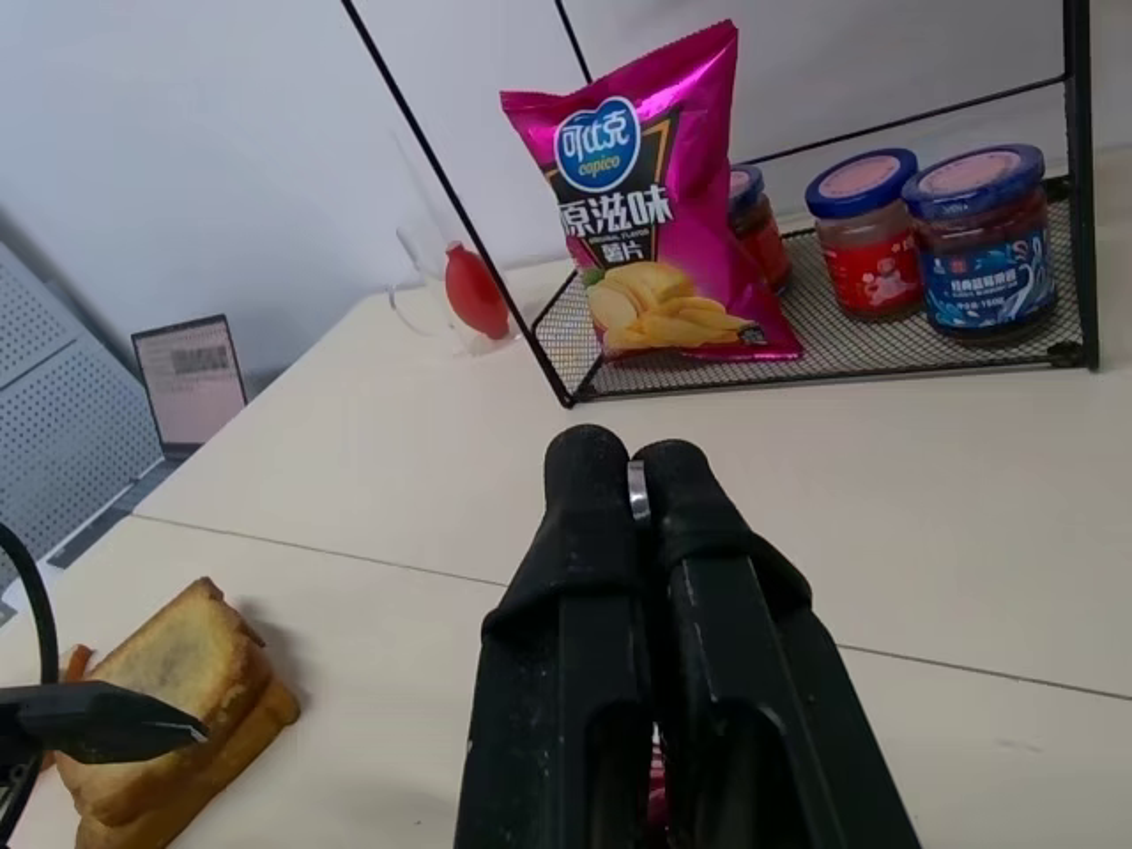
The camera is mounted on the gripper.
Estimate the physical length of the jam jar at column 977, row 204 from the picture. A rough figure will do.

It measures roughly 9 centimetres.

